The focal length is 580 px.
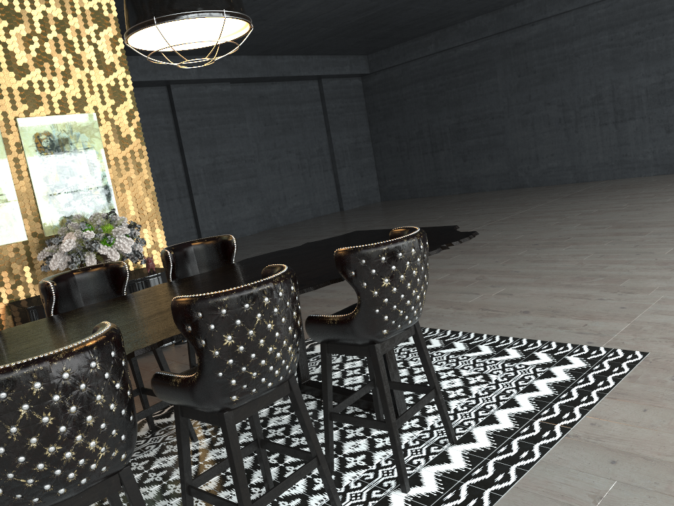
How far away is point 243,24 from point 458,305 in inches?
127

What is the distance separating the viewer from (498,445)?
9.10 ft

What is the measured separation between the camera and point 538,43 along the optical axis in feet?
44.6

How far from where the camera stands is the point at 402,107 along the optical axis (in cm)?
1683

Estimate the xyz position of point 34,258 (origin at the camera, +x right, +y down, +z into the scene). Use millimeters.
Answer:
(-2735, 104, 5278)

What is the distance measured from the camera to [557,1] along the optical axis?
1293 cm

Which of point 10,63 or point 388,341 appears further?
point 10,63

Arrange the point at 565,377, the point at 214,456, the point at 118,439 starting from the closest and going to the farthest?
the point at 118,439 < the point at 214,456 < the point at 565,377

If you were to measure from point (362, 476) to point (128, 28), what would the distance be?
92.1 inches

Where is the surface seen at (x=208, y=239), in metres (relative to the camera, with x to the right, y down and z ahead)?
(-0.86, -0.05, 3.92)

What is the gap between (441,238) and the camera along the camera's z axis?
3.30 metres

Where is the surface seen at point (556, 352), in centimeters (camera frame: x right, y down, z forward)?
(142, 68, 377)

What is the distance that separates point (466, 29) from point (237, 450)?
1447 cm

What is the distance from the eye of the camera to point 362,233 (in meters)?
4.13

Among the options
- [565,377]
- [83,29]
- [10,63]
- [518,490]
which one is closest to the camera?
[518,490]

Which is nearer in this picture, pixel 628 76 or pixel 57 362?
pixel 57 362

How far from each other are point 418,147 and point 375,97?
216cm

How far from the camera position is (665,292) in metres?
4.62

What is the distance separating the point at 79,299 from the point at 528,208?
9054mm

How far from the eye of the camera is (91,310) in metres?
2.96

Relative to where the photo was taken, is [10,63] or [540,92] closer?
[10,63]

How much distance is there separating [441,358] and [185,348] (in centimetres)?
253

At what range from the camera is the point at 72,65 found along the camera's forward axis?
18.1 feet
